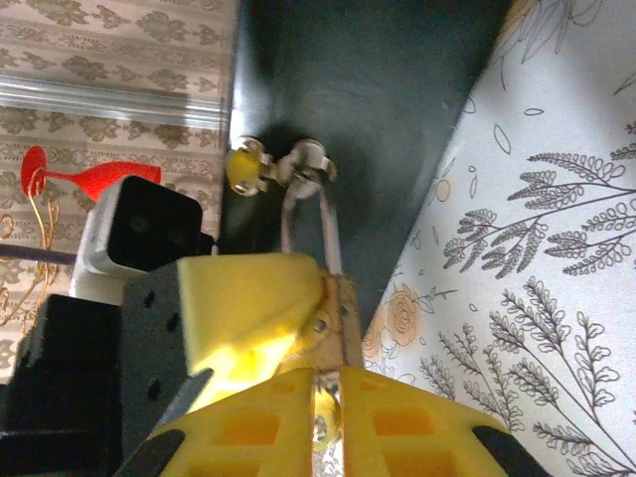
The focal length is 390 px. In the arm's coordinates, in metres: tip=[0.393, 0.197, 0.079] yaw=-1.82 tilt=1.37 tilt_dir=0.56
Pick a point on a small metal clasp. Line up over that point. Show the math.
Small metal clasp: at (309, 160)
Where the gripper would land: (541, 377)
Gap right in the picture ≈ -0.020 m
Gap up in the picture ≈ 0.072 m
Picture right, in the arm's axes = (cos(yaw), sin(yaw)) = (cos(-1.82), sin(-1.82)) = (-0.247, -0.969)
Picture up, in the arm's axes = (-sin(yaw), cos(yaw)) = (0.969, -0.247)
Move = gap right · picture right + gap up · picture up = -0.020 · (-0.247, -0.969) + 0.072 · (0.969, -0.247) = (0.075, 0.002) m
New position = tip + move = (0.393, 0.197) + (0.075, 0.002) = (0.468, 0.199) m
Distance to move = √(0.075² + 0.002²) = 0.075 m
Lined up to begin with (within 0.02 m)? 0.075 ≥ 0.02, so no
